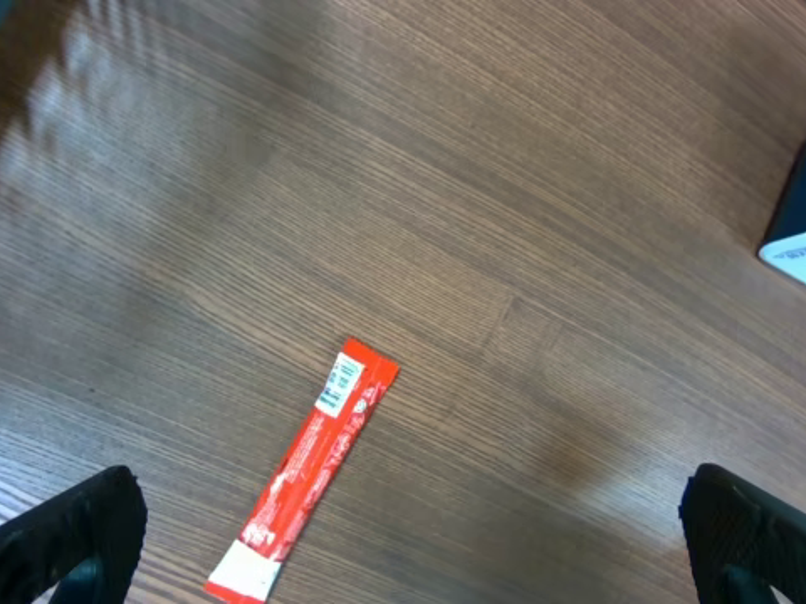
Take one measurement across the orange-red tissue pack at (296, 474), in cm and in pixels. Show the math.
True size: about 2.7 cm
Endpoints: (281, 465), (323, 490)
Size in the image = sqrt((323 - 281)^2 + (490 - 465)^2) = 49 px
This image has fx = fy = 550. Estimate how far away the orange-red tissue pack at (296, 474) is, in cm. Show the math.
Depth = focal length * true size / size in the image = 550 * 2.7 / 49 = 30.3 cm
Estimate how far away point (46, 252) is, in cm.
27.9
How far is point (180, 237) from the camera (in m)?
0.293
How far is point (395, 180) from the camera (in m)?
0.319
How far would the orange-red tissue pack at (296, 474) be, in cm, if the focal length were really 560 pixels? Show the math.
Depth = focal length * true size / size in the image = 560 * 2.7 / 49 = 30.9 cm
